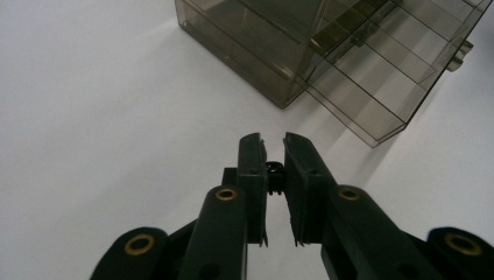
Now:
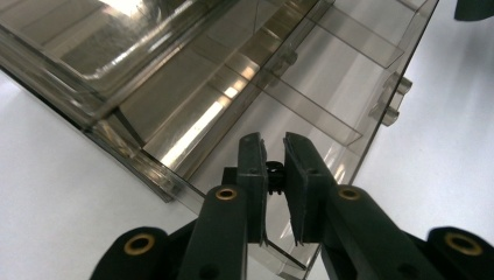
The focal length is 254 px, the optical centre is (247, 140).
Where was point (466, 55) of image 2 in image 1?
out of view
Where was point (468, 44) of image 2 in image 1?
out of view
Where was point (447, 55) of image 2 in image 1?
out of view
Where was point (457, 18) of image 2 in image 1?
out of view
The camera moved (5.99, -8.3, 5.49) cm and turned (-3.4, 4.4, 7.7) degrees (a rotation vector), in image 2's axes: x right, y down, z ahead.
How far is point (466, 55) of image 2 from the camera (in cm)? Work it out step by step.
Match in image 1: out of view, so can't triangulate
Depth by eye ≈ 23.4 cm
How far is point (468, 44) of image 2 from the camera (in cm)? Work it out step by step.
Match in image 1: out of view, so can't triangulate
Depth by eye ≈ 24.0 cm
